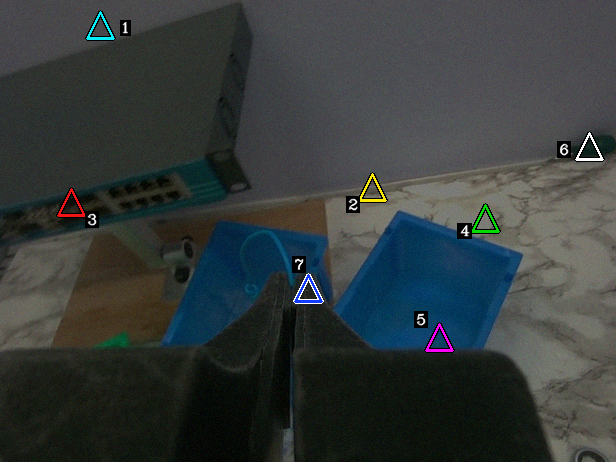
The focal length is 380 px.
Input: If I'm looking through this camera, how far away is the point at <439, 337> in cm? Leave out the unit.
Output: 48.3
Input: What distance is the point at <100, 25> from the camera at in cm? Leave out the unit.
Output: 46.2
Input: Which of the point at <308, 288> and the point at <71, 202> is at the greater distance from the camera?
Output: point at <71, 202>
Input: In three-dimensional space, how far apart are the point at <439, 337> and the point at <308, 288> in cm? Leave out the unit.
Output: 41.4
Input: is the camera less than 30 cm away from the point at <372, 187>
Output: No.
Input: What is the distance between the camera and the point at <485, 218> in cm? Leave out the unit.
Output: 58.5
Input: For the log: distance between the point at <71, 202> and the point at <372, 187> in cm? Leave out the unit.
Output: 48.3
